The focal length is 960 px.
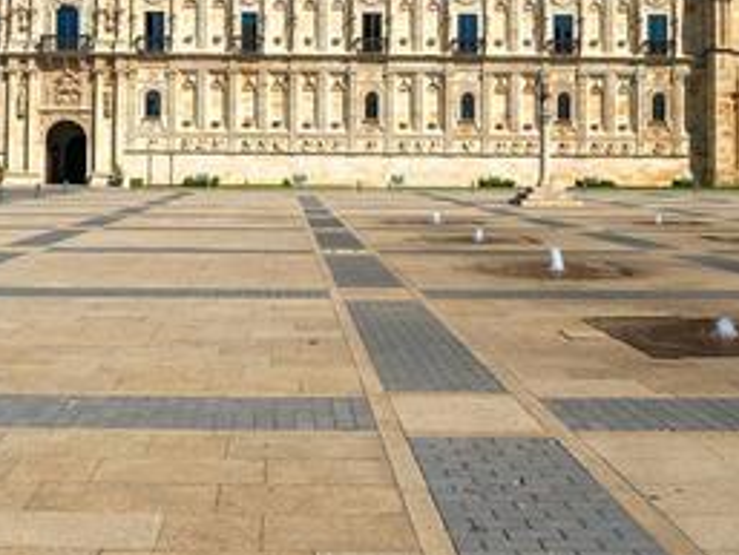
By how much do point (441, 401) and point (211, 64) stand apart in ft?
170

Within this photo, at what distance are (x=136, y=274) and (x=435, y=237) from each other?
1009cm

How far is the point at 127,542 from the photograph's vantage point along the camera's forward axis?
17.0ft

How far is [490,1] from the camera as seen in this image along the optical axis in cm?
5867

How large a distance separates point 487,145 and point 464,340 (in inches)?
1943

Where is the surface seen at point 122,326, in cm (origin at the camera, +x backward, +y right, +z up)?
(-1128, -294, -56)

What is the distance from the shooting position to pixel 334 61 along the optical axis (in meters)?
58.0

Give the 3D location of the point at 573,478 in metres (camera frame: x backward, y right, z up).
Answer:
(-6.46, 1.26, -1.24)

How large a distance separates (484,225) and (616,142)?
34.7 meters

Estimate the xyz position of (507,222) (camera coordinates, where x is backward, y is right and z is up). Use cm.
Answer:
(-2986, 411, 176)

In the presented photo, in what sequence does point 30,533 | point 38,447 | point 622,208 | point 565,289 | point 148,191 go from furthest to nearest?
point 148,191 > point 622,208 > point 565,289 > point 38,447 > point 30,533

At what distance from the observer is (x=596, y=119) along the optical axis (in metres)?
60.2

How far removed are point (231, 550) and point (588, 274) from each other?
42.6ft

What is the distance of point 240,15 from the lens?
187ft

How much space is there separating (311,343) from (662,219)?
23.7 meters

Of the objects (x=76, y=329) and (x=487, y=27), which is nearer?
(x=76, y=329)

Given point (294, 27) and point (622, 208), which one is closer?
point (622, 208)

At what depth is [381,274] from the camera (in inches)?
657

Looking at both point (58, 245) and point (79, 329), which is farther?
point (58, 245)

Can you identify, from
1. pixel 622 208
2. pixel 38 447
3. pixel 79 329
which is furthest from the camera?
pixel 622 208

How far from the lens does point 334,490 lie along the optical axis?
613 cm

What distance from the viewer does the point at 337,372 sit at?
30.4 feet

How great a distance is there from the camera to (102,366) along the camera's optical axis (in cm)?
921
